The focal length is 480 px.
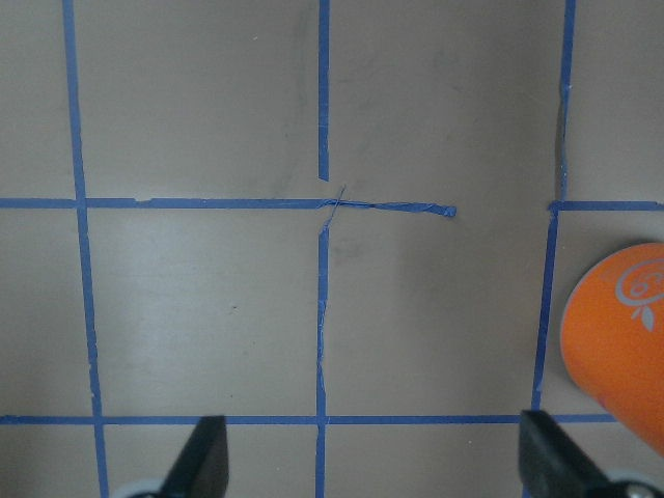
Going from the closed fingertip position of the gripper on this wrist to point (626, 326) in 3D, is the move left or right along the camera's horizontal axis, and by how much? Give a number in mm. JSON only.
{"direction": "right", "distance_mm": 240}

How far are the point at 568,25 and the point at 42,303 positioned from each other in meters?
0.600

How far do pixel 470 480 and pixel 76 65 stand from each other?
0.606 m

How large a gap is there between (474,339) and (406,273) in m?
0.106

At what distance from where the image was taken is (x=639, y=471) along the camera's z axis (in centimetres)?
55.4

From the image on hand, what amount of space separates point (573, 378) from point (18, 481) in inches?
24.56

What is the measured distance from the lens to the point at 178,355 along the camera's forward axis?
517mm

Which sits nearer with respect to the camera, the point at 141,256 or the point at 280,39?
the point at 280,39

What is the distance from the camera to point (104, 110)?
47.0 centimetres

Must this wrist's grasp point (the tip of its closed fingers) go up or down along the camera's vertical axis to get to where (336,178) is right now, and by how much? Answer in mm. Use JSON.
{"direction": "up", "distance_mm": 130}

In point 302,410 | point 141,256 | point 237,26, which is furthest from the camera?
point 302,410

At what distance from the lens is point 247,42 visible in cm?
46.1

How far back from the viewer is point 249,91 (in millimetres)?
470

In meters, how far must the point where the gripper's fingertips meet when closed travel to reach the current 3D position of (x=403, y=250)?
0.351

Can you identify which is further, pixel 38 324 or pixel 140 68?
pixel 38 324

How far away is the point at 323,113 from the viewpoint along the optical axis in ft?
1.558

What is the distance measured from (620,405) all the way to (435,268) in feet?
0.670

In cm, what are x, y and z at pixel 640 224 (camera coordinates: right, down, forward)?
(32.1, -2.7, 50.1)

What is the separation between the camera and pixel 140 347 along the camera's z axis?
0.515 meters

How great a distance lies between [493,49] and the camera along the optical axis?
46.7 cm

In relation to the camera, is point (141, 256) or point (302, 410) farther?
point (302, 410)

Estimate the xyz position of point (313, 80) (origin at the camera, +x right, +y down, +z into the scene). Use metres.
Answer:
(-0.019, -0.166, 0.469)

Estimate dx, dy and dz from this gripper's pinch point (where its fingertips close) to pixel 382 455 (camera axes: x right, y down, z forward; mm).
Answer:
(43, 174, 383)

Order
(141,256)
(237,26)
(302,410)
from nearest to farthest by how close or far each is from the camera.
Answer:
(237,26) < (141,256) < (302,410)

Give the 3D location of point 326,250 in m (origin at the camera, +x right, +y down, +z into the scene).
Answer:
(-0.007, 0.000, 0.500)

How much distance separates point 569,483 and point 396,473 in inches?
18.79

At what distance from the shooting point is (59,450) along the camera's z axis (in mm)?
535
